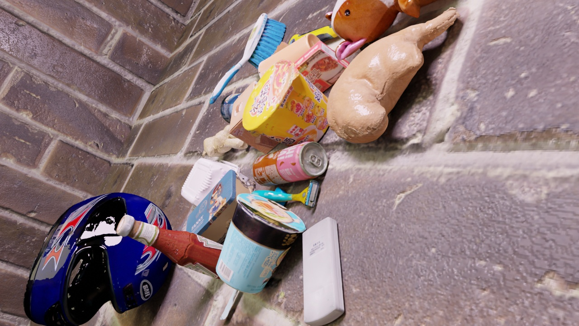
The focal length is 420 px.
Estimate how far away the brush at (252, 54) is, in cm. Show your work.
Opposite edges: (266, 13), (209, 104)
Real size across the line of sight: about 26.7 cm
Apparent size = sqrt((266 - 209)^2 + (104 - 13)^2) = 107 px
Distance from the camera = focal length * real size / apparent size = 420 * 26.7 / 107 = 104.8 cm
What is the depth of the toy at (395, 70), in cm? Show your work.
Opposite edges: (449, 8), (362, 143)
Real size across the line of sight: about 22.3 cm
Apparent size = sqrt((449 - 362)^2 + (143 - 8)^2) = 161 px
Distance from the camera = focal length * real size / apparent size = 420 * 22.3 / 161 = 58.2 cm
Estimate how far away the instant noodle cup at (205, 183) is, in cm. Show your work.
Opposite edges: (186, 200), (230, 163)
Real size across the line of sight: about 13.4 cm
Apparent size = sqrt((230 - 186)^2 + (200 - 163)^2) = 57 px
Distance from the camera = focal length * real size / apparent size = 420 * 13.4 / 57 = 98.7 cm
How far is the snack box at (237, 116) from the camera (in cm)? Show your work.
Opposite edges: (244, 89), (267, 152)
Real size across the line of sight: about 13.4 cm
Apparent size = sqrt((267 - 244)^2 + (152 - 89)^2) = 67 px
Distance from the camera = focal length * real size / apparent size = 420 * 13.4 / 67 = 84.0 cm
